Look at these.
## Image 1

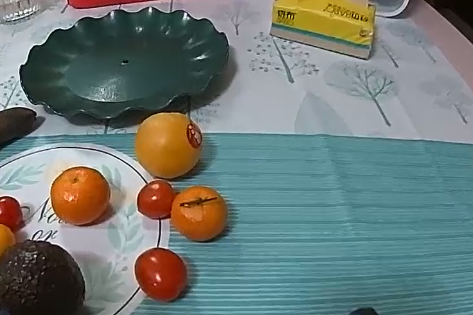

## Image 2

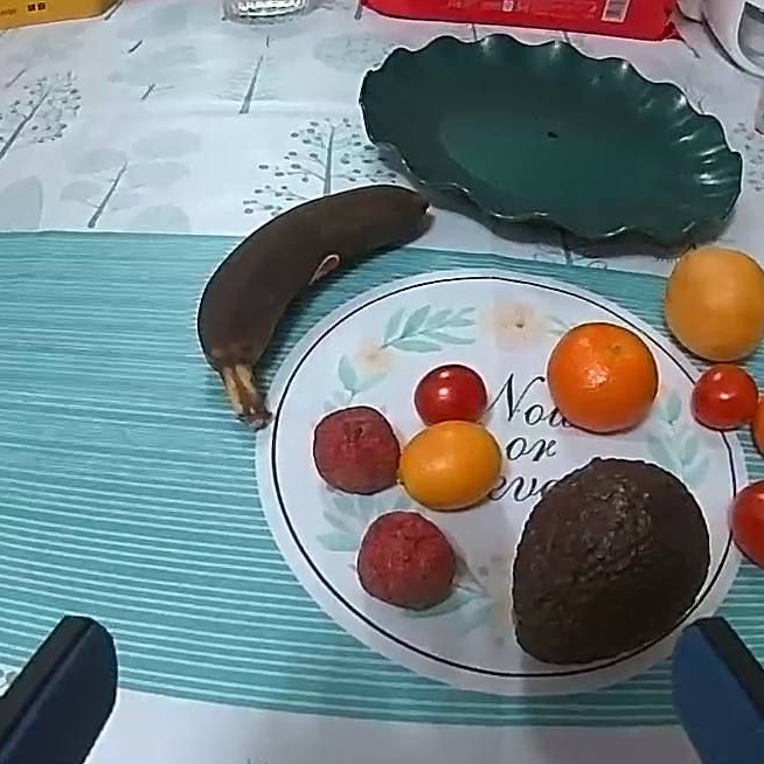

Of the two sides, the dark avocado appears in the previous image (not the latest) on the left.
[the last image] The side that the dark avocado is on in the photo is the right.
